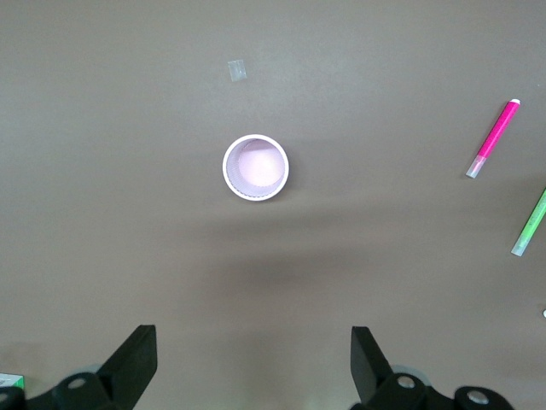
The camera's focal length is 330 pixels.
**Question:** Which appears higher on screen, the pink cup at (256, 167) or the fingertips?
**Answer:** In the photo, the pink cup at (256, 167) appears higher than the fingertips.

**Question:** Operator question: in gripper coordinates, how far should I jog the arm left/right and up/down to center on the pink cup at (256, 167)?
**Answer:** Move 2.2 centimeters left and 9.5 centimeters up.

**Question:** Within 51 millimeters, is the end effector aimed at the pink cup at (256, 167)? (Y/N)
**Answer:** N.

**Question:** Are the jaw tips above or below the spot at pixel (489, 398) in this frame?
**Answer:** In the frame, the jaw tips are above the spot at pixel (489, 398).

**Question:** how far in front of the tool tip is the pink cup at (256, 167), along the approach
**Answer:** Around 38.8 centimeters forward.

